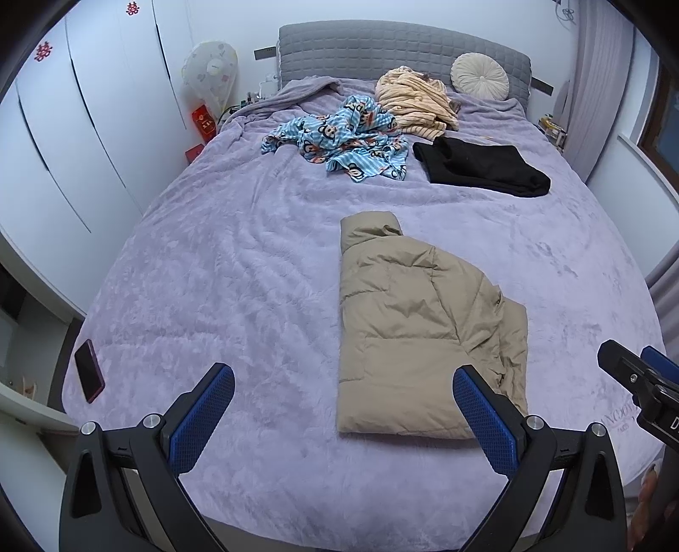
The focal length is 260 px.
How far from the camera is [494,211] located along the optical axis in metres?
0.608

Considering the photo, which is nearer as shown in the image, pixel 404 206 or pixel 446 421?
pixel 446 421

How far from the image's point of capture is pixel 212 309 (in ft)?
1.552

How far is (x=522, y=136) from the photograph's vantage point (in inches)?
35.57

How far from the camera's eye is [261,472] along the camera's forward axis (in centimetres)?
29.6

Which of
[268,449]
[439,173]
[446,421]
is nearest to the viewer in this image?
[446,421]

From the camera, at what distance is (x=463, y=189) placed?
64.6cm

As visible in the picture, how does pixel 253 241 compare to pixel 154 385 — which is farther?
pixel 253 241

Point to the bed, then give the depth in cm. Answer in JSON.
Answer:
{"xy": [212, 263], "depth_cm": 52.9}

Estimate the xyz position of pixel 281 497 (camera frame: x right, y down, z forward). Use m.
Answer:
(-0.082, 0.282, 0.274)

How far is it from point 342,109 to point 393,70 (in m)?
0.579

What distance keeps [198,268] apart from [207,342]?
0.602ft

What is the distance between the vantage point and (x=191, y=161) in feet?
5.400

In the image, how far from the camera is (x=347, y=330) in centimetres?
36.1

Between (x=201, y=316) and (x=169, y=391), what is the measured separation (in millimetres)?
162

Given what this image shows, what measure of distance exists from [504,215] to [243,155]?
0.834 metres

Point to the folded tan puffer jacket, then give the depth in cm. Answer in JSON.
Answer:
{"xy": [420, 339], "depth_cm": 32.8}

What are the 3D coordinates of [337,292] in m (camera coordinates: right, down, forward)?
(-0.008, 0.003, 0.484)

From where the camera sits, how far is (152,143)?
3.975 ft

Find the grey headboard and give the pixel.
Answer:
(402, 51)
